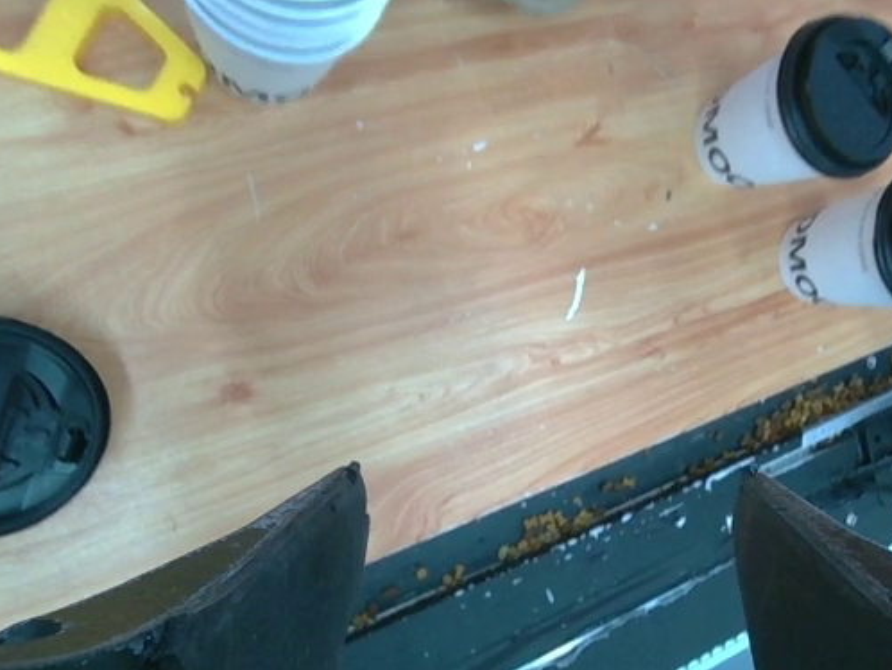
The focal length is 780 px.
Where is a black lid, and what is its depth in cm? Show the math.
Position in the image: (846, 63)
Edges: (848, 17), (848, 176)
Size in pixels = 176 − 17 = 159 px
Actual size ≈ 8.5 cm
Depth = focal length × actual size / size in pixels = 780 × 8.5 / 159 = 41.7 cm
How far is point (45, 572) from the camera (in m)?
0.378
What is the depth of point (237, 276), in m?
0.408
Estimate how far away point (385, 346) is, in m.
0.442
